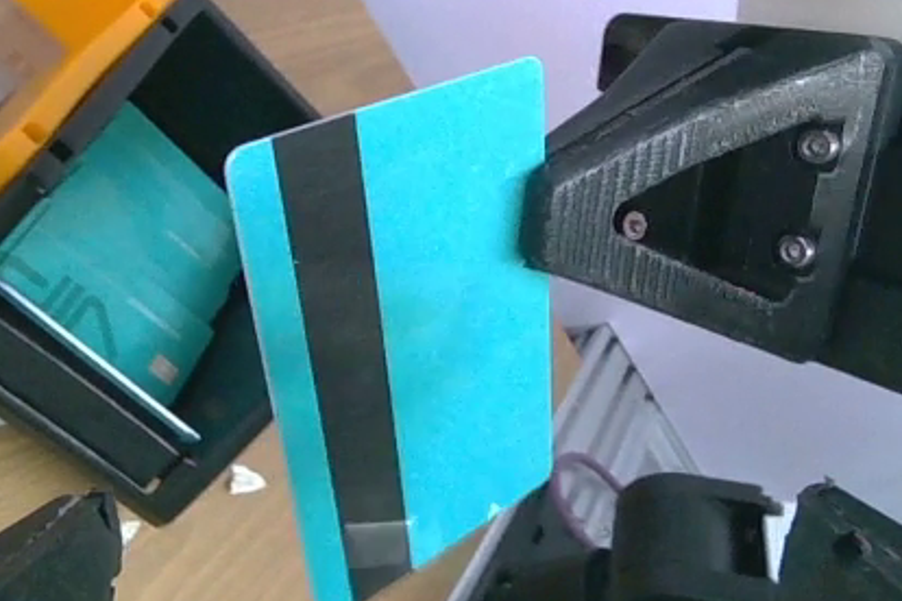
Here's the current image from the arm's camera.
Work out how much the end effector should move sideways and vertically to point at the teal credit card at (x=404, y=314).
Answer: Shift 0.006 meters left and 0.006 meters up.
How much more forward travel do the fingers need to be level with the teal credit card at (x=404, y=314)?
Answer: The teal credit card at (x=404, y=314) is 0.040 meters ahead.
